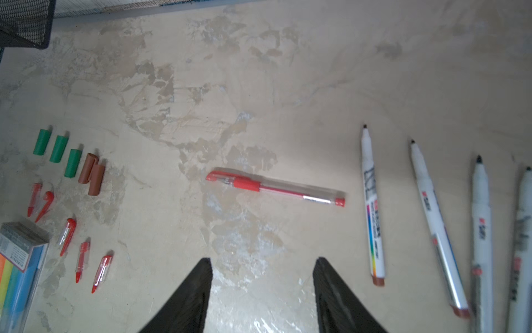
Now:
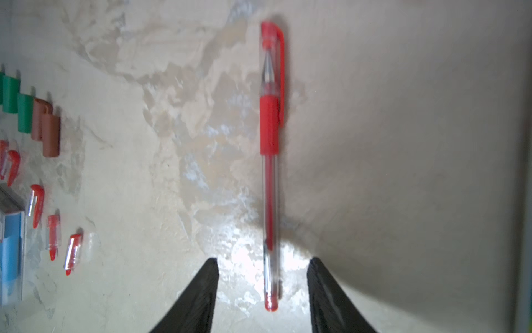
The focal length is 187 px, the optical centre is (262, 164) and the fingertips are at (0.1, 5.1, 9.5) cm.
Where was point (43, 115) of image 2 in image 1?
[94, 164]
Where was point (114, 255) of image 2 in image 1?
[142, 268]
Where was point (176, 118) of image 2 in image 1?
[202, 169]
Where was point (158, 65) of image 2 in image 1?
[191, 138]
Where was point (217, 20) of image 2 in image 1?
[230, 119]
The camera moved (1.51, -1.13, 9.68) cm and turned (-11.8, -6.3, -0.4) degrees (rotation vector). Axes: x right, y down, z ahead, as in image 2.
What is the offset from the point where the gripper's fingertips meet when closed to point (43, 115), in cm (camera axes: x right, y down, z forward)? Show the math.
In image 1: (94, 164)
Lens distortion: small
Without the rotation = (94, 164) rotated by (11.8, 6.3, 0.4) degrees = (125, 126)
Parallax in x = 125 - 43 = 82 px
Pixels from centre = 125 - 262 = -137 px
Depth = (focal length · move right - pixels from centre · move ahead) / parallax = (187 · 1.51 - (-137) · 9.68) / 82 = (282.37 - (-1326.16)) / 82 = 1608.53 / 82 = 19.6 cm
Right of the camera ≈ -23.0 cm
Down from the camera ≈ -4.8 cm
Offset = (right, down, depth) - fingertips = (-23.0, -4.8, 19.6) - (0.1, 5.1, 9.5) = (-23.1, -9.9, 10.1) cm
Would the fingertips close on that exact spot? no
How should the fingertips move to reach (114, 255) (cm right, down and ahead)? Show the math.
In image 1: (142, 268)
Lens distortion: small
Without the rotation = (142, 268) rotated by (11.8, 6.3, 0.4) degrees = (177, 217)
Parallax in x = 177 - 114 = 63 px
Pixels from centre = 177 - 262 = -85 px
Depth = (focal length · move right - pixels from centre · move ahead) / parallax = (187 · 1.51 - (-85) · 9.68) / 63 = (282.37 - (-822.8)) / 63 = 1105.17 / 63 = 17.5 cm
Right of the camera ≈ -13.9 cm
Down from the camera ≈ 8.0 cm
Offset = (right, down, depth) - fingertips = (-13.9, 8.0, 17.5) - (0.1, 5.1, 9.5) = (-14.0, 2.9, 8.0) cm
Would the fingertips close on that exact spot? no
